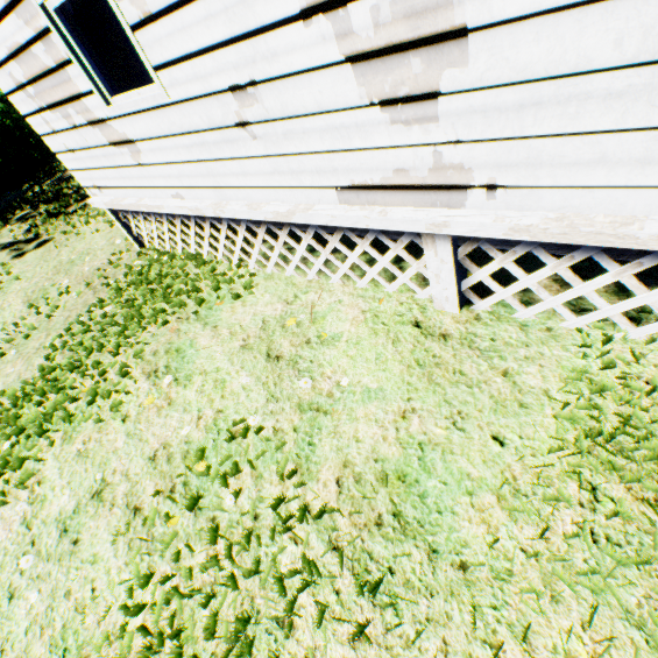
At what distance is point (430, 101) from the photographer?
6.09 ft

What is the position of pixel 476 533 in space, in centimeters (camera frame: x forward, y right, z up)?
(189, 75, -104)

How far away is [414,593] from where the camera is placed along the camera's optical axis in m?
1.82

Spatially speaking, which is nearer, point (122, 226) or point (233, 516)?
point (233, 516)

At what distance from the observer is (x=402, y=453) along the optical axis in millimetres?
2288

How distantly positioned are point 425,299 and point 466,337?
518mm

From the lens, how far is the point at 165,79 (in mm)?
2727

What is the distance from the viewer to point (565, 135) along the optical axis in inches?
65.3

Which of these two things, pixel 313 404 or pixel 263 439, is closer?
pixel 263 439

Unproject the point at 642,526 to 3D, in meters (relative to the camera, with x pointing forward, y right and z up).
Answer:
(1.71, 1.42, -0.90)

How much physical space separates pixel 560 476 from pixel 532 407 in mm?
417

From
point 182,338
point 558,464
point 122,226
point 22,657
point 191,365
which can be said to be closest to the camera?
point 558,464

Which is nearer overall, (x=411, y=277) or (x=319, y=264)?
(x=411, y=277)

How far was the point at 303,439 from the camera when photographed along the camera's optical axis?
258cm

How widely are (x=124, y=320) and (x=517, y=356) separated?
4.13 m

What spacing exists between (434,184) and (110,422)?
324 cm

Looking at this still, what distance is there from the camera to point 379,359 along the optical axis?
9.31 ft

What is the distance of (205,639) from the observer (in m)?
1.94

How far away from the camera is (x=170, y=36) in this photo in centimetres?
241

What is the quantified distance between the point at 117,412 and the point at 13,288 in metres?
5.05

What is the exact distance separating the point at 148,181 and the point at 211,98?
1.78m

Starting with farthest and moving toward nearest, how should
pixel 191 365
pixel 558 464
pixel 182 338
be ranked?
1. pixel 182 338
2. pixel 191 365
3. pixel 558 464

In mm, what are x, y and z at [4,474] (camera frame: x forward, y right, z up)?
(3053, -2711, -1215)
